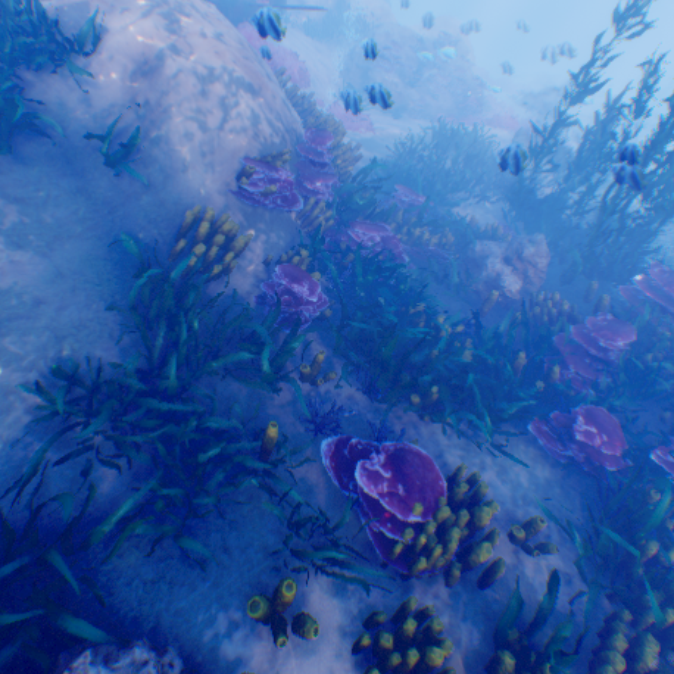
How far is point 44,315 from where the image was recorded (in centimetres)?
597

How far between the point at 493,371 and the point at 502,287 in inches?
101

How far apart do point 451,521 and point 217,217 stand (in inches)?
235

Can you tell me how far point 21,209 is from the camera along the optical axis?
21.2 ft

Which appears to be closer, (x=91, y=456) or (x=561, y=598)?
(x=91, y=456)

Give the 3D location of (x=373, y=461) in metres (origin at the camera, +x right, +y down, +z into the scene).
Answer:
(0.41, 1.43, 5.75)

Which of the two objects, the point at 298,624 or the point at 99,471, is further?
the point at 99,471

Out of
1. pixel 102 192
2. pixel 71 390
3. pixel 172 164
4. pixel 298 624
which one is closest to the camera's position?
pixel 298 624

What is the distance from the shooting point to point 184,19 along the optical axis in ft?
27.2

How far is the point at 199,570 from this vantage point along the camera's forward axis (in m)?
4.98

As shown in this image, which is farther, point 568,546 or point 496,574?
point 568,546

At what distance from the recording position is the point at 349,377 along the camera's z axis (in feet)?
25.1

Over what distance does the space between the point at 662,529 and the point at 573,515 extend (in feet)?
3.36

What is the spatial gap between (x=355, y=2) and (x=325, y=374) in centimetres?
2689

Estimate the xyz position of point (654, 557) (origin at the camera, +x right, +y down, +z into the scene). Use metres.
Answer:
(4.00, 2.73, 6.43)

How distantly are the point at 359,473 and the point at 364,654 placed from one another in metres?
1.66

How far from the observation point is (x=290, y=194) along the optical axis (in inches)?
344

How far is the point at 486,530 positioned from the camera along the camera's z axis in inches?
252

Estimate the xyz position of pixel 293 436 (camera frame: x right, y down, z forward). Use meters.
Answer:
(-0.60, 1.30, 6.51)

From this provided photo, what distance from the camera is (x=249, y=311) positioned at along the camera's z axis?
700cm

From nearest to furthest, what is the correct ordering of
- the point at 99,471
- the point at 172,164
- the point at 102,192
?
the point at 99,471 < the point at 102,192 < the point at 172,164

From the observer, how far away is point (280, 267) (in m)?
7.75

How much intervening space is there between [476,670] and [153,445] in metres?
4.17
